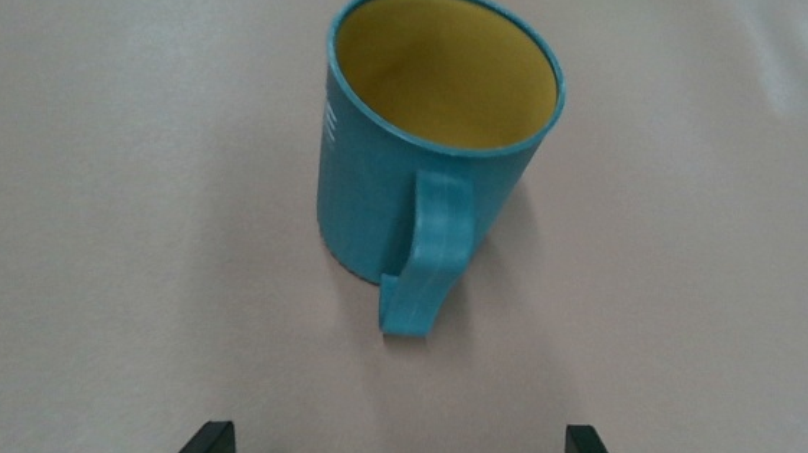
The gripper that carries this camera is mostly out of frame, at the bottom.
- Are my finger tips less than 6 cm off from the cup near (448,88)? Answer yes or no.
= No.
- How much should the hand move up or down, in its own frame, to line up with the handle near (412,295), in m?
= up by 0.04
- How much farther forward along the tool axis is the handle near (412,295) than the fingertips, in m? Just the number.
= 0.02
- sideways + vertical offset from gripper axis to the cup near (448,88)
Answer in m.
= right by 0.01, then up by 0.11
